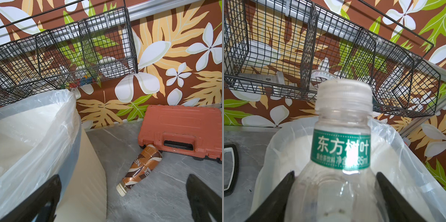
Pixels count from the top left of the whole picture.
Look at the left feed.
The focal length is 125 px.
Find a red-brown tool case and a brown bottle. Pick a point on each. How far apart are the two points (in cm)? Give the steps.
Red-brown tool case: at (183, 130), depth: about 41.6 cm
Brown bottle: at (141, 167), depth: about 36.6 cm
Gap in the image plane: about 17.4 cm
Depth gap = 41.6 - 36.6 = 5.0 cm
Distance = sqrt(gap in the image plane^2 + depth gap^2) = sqrt(17.4^2 + 5.0^2) = 18.1 cm
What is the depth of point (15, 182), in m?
0.12
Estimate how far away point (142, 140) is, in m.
0.43
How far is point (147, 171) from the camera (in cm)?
36.8
